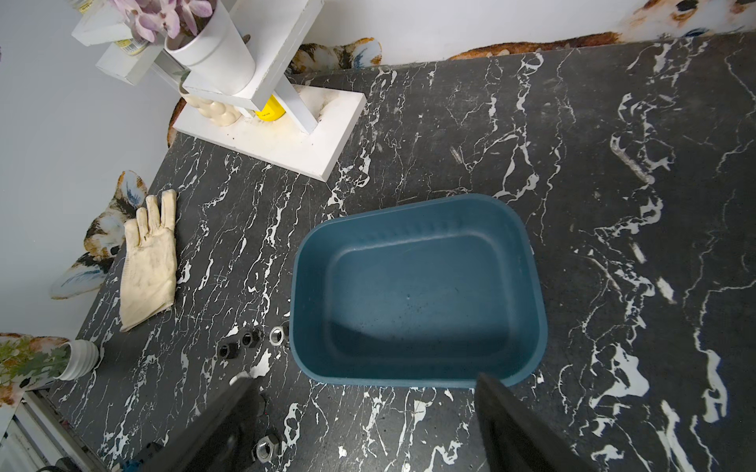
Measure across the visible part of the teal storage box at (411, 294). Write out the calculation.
Actual size ~ 24.6 cm
Endpoints: (290, 302), (540, 286)
Size in the image = sqrt((540 - 290)**2 + (302 - 286)**2) = 251 px
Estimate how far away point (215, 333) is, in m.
0.410
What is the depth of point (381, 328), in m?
0.318
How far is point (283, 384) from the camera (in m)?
0.345
